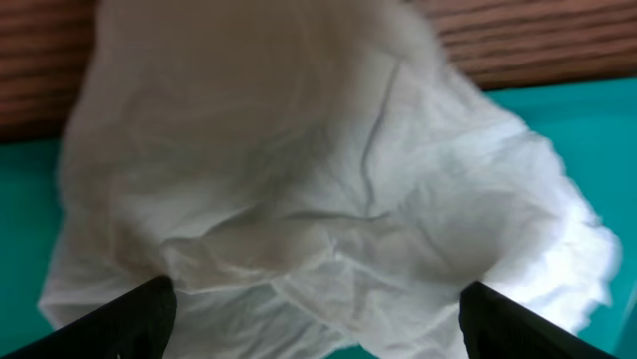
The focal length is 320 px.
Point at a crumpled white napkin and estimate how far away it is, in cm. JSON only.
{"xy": [328, 179], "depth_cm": 9.4}
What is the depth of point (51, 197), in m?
0.10
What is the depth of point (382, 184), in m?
0.10
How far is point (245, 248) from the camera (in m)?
0.10
